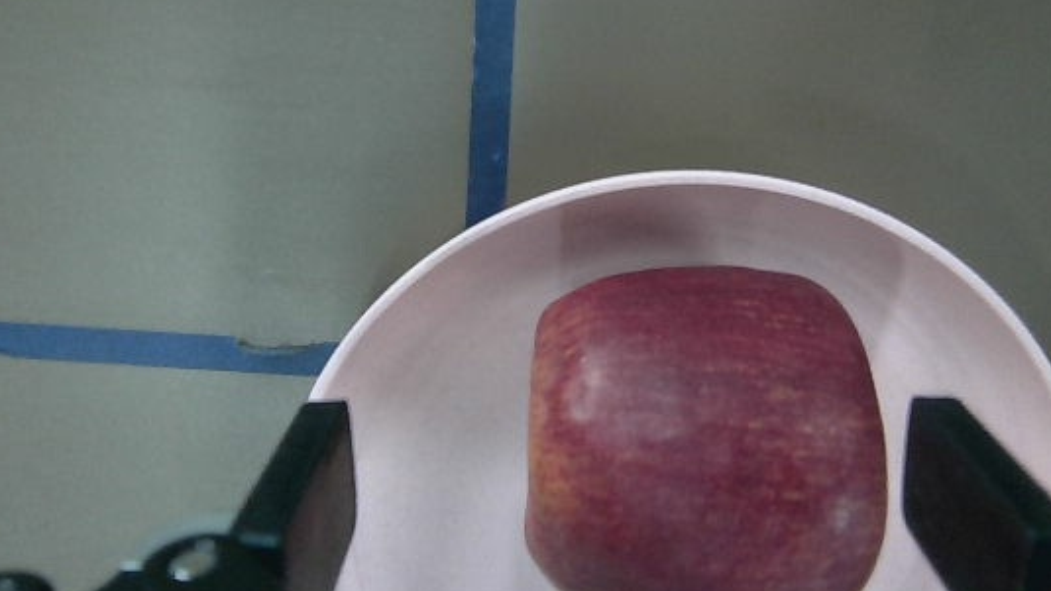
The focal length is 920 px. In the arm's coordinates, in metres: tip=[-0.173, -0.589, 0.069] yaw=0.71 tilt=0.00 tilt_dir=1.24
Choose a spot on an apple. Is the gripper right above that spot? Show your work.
Apple: at (708, 483)
Spot straight below the gripper: (625, 419)
Gap right in the picture ~ 0.014 m
Gap up in the picture ~ -0.010 m
Picture right, in the arm's axes = (cos(yaw), sin(yaw)) = (cos(0.71), sin(0.71)) = (0.758, 0.652)
Picture up, in the arm's axes = (-sin(yaw), cos(yaw)) = (-0.652, 0.758)
Move = gap right * picture right + gap up * picture up = 0.014 * (0.758, 0.652) + (-0.010) * (-0.652, 0.758) = (0.017, 0.002) m
New position = tip + move = (-0.173, -0.589) + (0.017, 0.002) = (-0.156, -0.587) m
Length of the move = sqrt(0.017**2 + 0.002**2) = 0.017 m
Lined up (within 0.02 m)? 0.017 < 0.02, so yes
